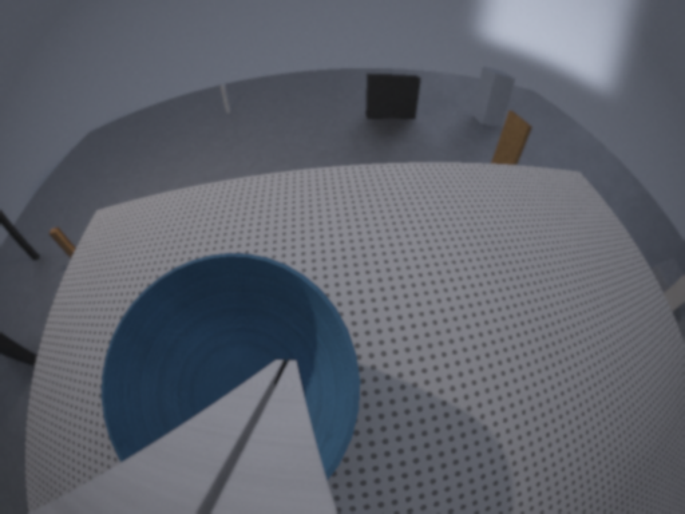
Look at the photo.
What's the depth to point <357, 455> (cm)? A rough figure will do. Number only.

14

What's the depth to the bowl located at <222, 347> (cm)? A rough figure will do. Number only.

18

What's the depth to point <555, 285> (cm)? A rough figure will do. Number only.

21

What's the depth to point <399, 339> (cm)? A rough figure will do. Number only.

19

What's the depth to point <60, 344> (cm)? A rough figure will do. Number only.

17

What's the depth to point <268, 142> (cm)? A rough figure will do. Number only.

207

